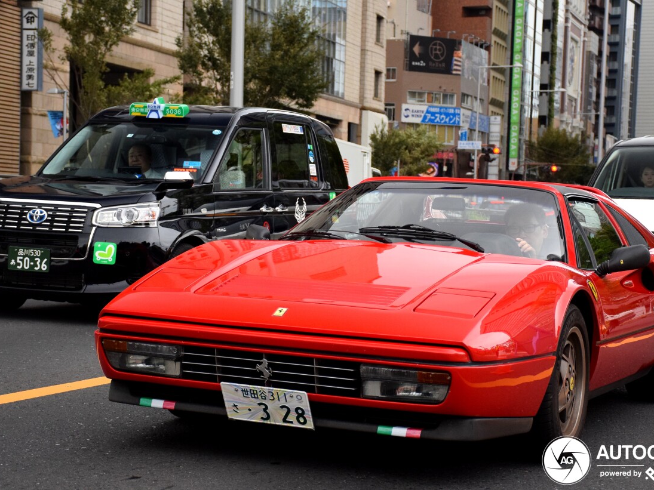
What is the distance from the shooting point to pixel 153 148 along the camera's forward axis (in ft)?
32.2

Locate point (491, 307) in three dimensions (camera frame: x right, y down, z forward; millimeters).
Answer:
(615, 235, 4095)

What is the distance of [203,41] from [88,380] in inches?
992

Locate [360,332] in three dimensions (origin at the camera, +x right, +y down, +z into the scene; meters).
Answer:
(0.12, 0.32, 3.97)

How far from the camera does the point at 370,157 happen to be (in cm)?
2952

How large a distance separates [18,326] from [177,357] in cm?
502

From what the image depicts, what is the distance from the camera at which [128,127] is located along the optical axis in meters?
10.0

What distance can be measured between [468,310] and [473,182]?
63.5 inches

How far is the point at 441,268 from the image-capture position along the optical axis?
4.57m

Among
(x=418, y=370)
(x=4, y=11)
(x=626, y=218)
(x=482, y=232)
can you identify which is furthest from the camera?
(x=4, y=11)

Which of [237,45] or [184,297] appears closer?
[184,297]

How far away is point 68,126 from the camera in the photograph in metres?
31.9

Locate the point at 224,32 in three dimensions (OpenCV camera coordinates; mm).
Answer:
(-2721, -5666, 29287)

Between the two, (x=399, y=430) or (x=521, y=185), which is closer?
(x=399, y=430)

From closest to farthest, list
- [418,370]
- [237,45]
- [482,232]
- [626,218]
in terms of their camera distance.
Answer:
[418,370] → [482,232] → [626,218] → [237,45]

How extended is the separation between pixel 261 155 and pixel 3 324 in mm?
2847

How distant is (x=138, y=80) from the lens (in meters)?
24.8

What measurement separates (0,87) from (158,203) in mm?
20179

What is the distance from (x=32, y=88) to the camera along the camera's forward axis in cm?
2785

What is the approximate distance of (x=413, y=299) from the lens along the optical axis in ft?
13.7

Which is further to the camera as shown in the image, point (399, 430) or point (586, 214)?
point (586, 214)

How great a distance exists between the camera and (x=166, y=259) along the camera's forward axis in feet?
29.3

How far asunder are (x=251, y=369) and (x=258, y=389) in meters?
0.08
